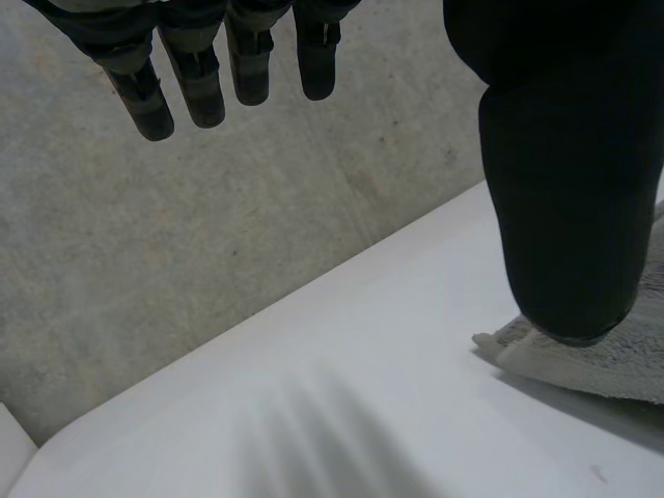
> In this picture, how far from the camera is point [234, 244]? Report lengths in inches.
24.8 inches
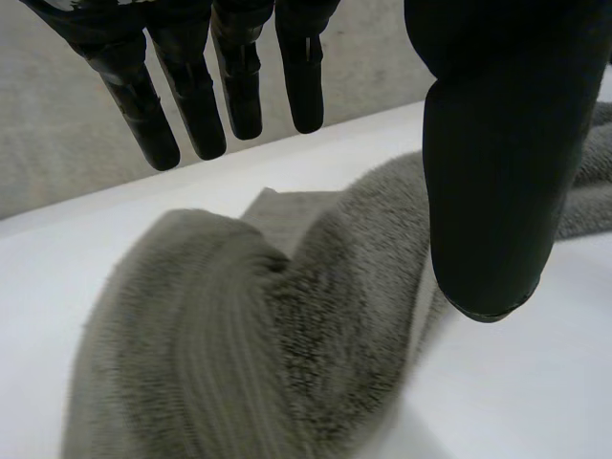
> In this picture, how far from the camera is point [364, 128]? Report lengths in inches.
27.5 inches
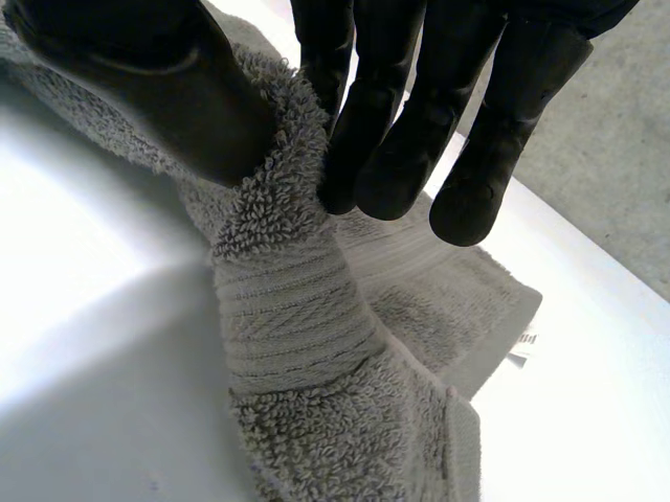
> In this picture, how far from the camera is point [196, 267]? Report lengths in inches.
6.7 inches
